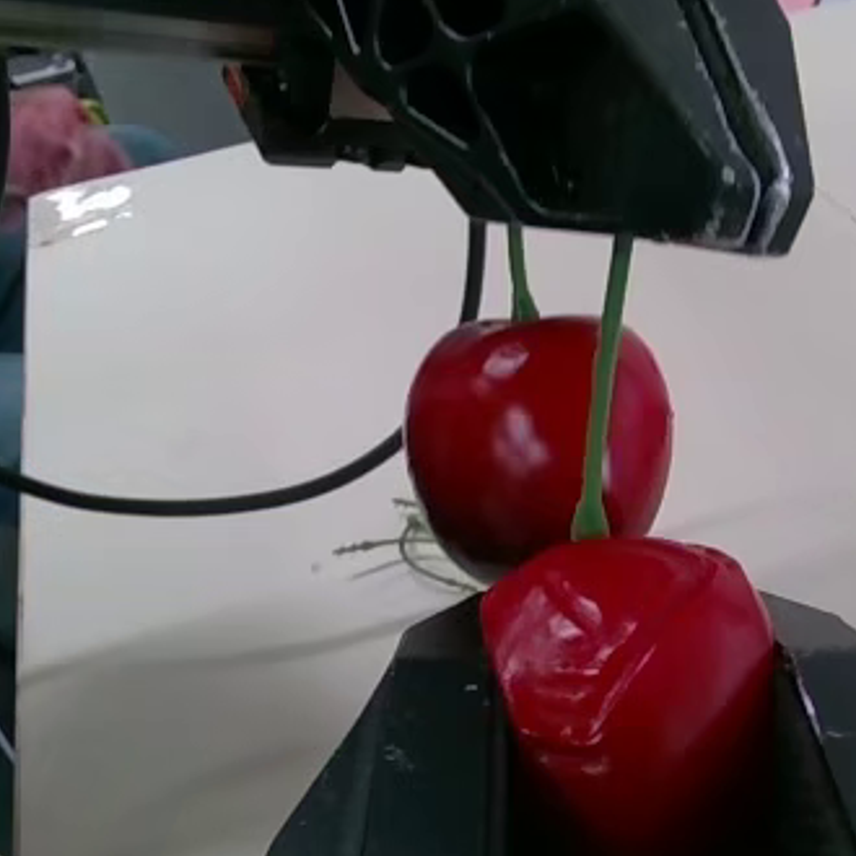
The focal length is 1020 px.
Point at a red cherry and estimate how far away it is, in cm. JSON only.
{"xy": [631, 649], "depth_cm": 7.0}
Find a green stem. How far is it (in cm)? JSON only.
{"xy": [590, 501], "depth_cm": 9.0}
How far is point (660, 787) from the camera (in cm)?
6.9
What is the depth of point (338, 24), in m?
0.091
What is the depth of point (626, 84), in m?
0.068
